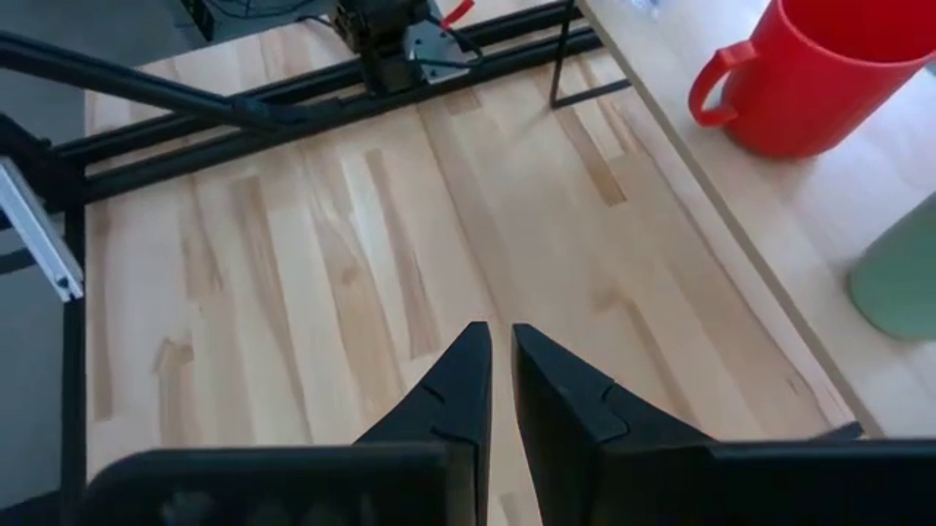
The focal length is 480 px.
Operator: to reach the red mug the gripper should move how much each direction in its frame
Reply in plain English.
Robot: Looks like 17.7 centimeters to the right, 6.6 centimeters up and 17.4 centimeters forward.
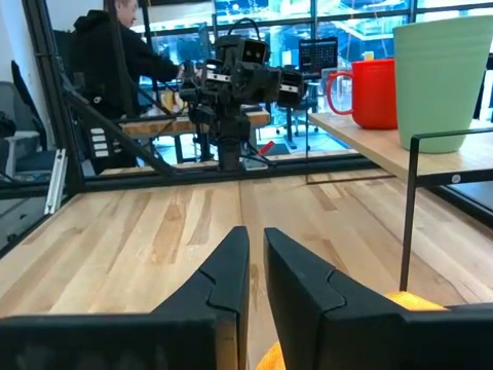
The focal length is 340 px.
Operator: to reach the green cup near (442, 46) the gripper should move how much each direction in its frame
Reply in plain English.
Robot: Looks like 17.5 centimeters to the right, 6.7 centimeters up and 22.1 centimeters forward.
